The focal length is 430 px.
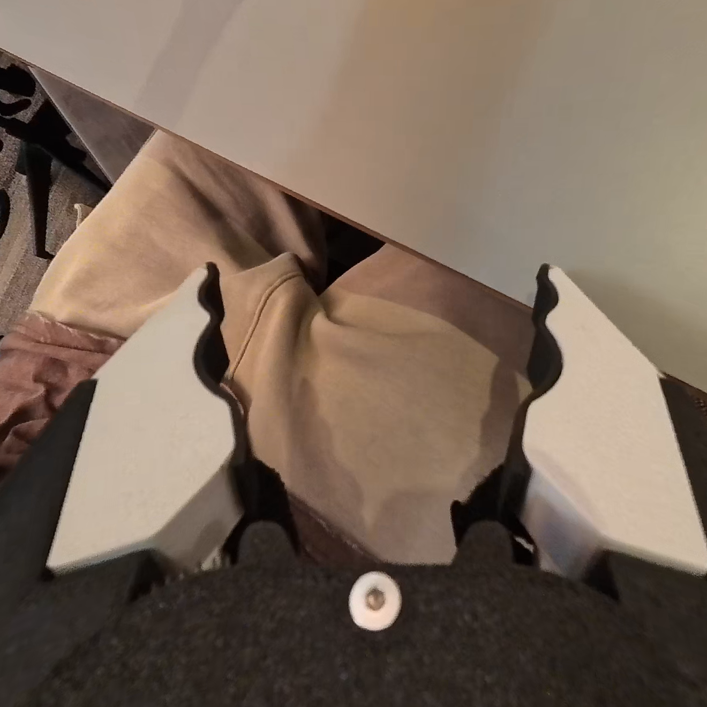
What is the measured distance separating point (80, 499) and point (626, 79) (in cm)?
20.5

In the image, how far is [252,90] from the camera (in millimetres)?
240

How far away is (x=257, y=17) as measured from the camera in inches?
9.52

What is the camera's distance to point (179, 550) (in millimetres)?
69

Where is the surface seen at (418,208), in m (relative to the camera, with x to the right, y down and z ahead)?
(0.030, -0.067, 0.184)

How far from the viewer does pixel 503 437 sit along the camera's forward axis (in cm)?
20.8

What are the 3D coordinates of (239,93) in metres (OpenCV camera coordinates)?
(-0.066, -0.158, 0.245)

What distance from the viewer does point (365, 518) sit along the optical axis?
23.0cm

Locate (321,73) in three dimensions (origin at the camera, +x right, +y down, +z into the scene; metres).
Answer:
(-0.016, -0.152, 0.215)

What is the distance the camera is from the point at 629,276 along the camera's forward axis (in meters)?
0.143

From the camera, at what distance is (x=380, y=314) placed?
254mm

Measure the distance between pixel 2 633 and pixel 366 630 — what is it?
4.3cm

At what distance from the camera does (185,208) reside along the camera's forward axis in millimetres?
351

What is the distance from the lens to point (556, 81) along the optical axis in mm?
157
